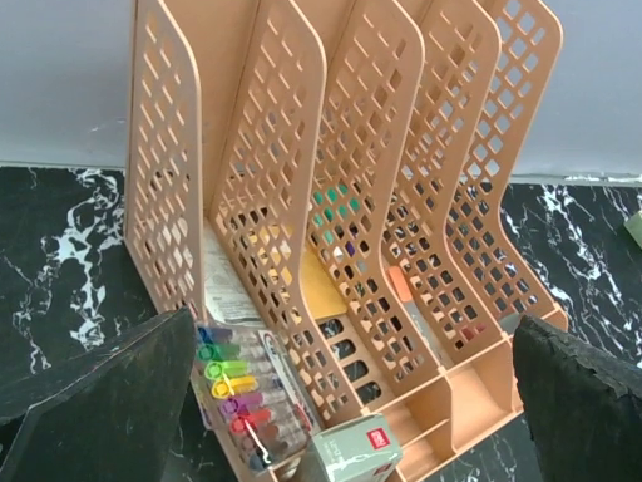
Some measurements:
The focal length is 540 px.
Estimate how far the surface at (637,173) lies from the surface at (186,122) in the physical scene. 31.9in
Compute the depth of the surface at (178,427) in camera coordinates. 17.3in
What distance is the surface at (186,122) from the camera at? 12.2in
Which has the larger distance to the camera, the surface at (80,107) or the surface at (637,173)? the surface at (637,173)
